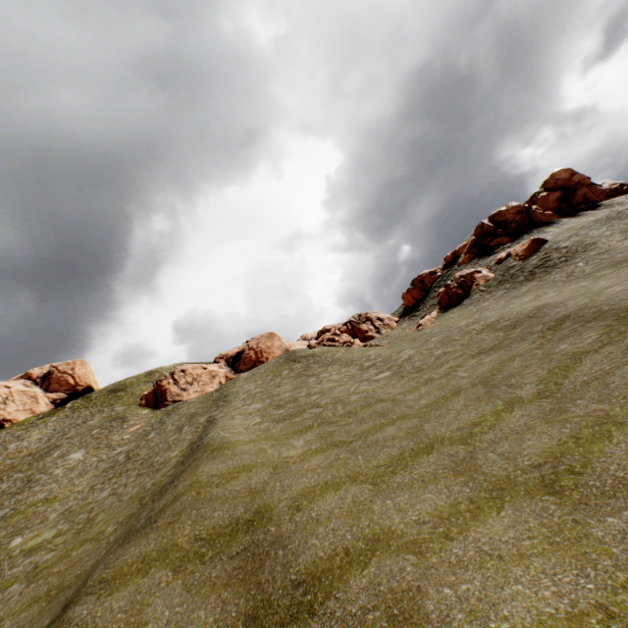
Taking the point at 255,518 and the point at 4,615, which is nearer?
the point at 255,518

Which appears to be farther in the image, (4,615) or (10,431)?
(10,431)

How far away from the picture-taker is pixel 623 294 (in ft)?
42.0

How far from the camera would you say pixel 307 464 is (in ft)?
39.4

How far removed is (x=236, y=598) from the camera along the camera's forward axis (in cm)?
734

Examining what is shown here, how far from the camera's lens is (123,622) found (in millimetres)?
7746

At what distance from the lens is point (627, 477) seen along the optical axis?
232 inches

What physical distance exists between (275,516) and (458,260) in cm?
4315

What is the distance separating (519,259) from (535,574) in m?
31.4

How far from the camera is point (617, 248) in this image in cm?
2120

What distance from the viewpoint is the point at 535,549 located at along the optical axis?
5.36 meters

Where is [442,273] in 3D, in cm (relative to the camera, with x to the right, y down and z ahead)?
(1923, -612, 4716)

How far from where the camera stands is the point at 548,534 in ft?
18.2

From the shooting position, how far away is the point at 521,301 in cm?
2214

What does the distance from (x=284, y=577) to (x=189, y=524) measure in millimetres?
4880

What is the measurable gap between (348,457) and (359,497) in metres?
2.74

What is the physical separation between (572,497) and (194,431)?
25.0 meters

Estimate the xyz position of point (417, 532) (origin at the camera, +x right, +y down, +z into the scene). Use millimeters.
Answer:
(2220, 4682, 6734)

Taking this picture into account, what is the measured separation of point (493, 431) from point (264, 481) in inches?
315

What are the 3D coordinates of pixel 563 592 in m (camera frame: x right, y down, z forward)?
(3.59, 4.00, 4.51)

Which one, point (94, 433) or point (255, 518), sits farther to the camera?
point (94, 433)

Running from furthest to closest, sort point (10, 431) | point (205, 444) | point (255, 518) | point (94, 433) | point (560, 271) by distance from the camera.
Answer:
point (10, 431), point (94, 433), point (560, 271), point (205, 444), point (255, 518)

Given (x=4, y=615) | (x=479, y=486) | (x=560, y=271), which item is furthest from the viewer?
(x=560, y=271)
